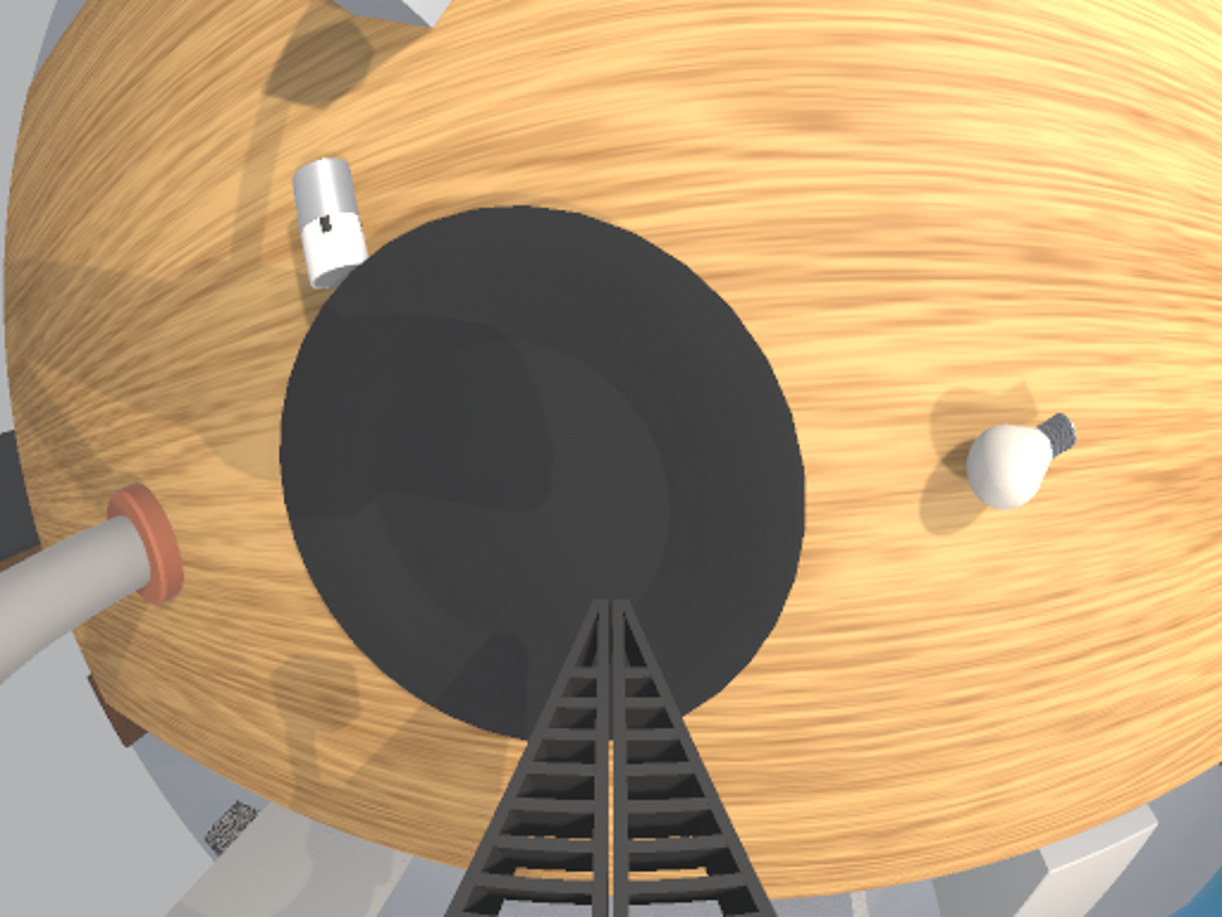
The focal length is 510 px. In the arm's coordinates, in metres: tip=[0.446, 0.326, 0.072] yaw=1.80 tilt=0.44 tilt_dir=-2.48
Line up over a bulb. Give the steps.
Bulb: pixel (1015, 459)
Spot straight below the gripper: (643, 529)
Gap right in the image ≈ 0.128 m
Gap up in the image ≈ 0.038 m
Image right, in the arm's axes = (cos(yaw), sin(yaw)) = (cos(1.80), sin(1.80)) = (-0.227, 0.974)
Image up, in the arm's axes = (-sin(yaw), cos(yaw)) = (-0.974, -0.227)
Move = gap right · image right + gap up · image up = 0.128 · (-0.227, 0.974) + 0.038 · (-0.974, -0.227) = (-0.066, 0.116) m
Goal = tip + move = (0.446, 0.326) + (-0.066, 0.116) = (0.380, 0.442) m
Length of the move = √((-0.066)² + 0.116²) = 0.133 m
Lined up already (within 0.02 m)? 0.133 ≥ 0.02, so no
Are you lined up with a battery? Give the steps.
Battery: pixel (328, 220)
Spot straight below the gripper: (643, 529)
Gap right in the image ≈ -0.120 m
Gap up in the image ≈ 0.120 m
Image right, in the arm's axes = (cos(yaw), sin(yaw)) = (cos(1.80), sin(1.80)) = (-0.227, 0.974)
Image up, in the arm's axes = (-sin(yaw), cos(yaw)) = (-0.974, -0.227)
Move = gap right · image right + gap up · image up = -0.120 · (-0.227, 0.974) + 0.120 · (-0.974, -0.227) = (-0.090, -0.144) m
Goal = tip + move = (0.446, 0.326) + (-0.090, -0.144) = (0.356, 0.182) m
Length of the move = √((-0.090)² + (-0.144)²) = 0.170 m
Lined up (within 0.02 m)? 0.170 ≥ 0.02, so no
